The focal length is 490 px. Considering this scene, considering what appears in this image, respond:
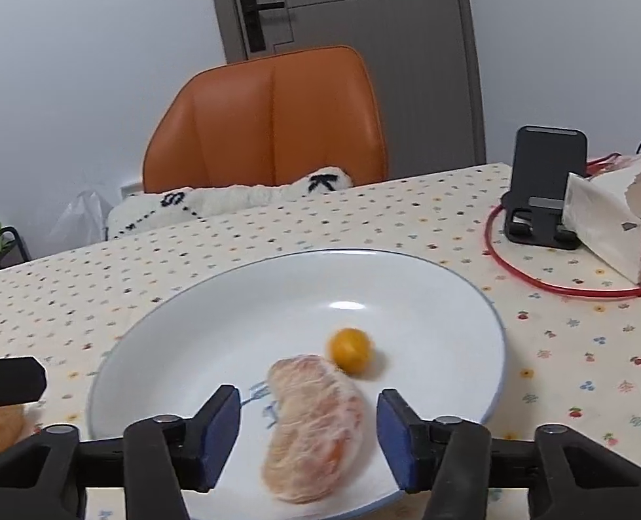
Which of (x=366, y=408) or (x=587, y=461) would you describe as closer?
(x=587, y=461)

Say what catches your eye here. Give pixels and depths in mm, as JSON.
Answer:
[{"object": "white plate", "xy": [423, 281], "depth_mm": 281}, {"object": "small orange", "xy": [349, 350], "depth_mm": 254}, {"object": "peeled citrus segment", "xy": [315, 435], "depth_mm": 200}]

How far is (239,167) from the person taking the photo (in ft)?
2.916

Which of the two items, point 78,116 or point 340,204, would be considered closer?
point 340,204

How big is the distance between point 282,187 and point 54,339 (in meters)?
0.500

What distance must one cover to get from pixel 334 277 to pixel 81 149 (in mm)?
1701

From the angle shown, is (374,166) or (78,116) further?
(78,116)

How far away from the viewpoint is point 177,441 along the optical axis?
9.7cm

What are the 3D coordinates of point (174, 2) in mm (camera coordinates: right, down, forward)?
(-505, -914, 1498)

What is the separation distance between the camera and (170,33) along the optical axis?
1.545 meters

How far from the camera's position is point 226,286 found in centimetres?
31.7

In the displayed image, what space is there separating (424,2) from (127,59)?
108.6 centimetres

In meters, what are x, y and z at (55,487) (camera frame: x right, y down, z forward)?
(-0.042, 0.036, 0.063)

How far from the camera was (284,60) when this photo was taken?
33.60 inches

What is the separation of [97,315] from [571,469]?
0.392 metres

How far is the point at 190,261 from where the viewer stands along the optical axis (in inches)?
17.85

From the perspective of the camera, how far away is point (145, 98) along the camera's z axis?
5.361ft

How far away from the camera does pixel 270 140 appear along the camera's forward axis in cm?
87.0
